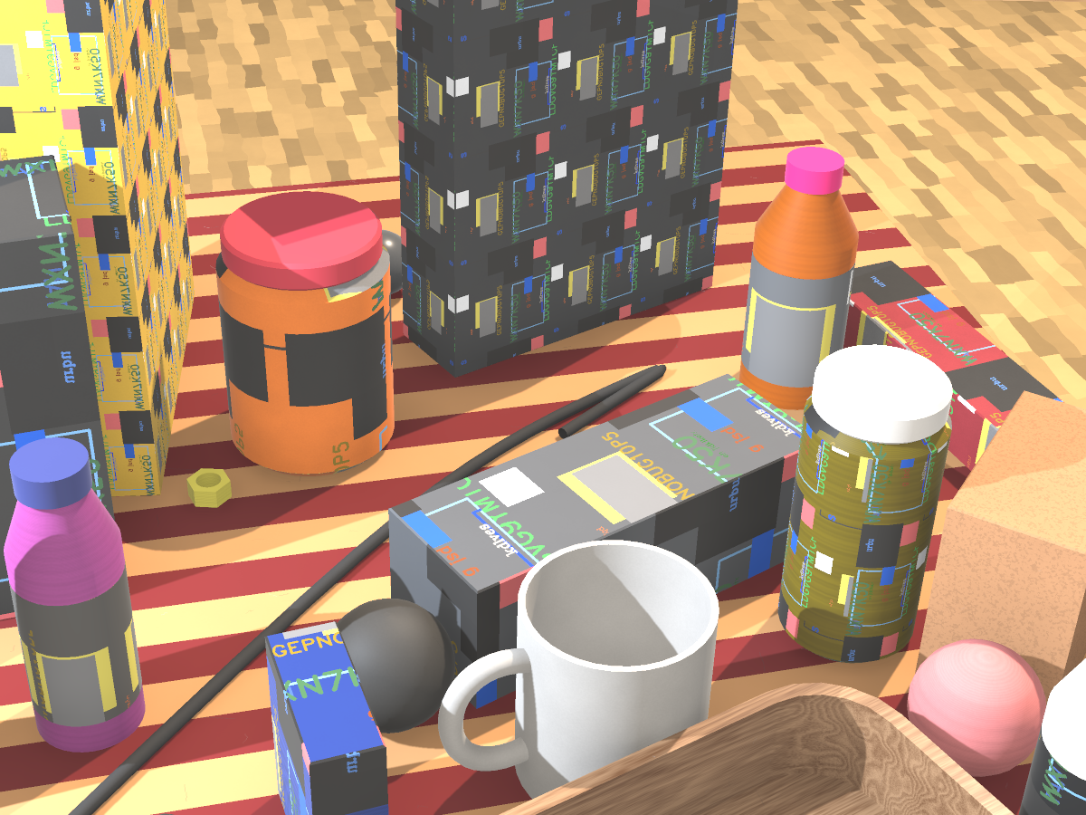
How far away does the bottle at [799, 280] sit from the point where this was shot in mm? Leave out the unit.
914

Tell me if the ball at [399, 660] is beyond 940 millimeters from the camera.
No.

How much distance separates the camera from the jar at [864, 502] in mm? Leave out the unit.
732

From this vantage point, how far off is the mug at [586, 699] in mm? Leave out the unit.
665

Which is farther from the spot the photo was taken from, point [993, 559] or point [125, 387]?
point [125, 387]

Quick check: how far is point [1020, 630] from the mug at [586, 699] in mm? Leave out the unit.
201

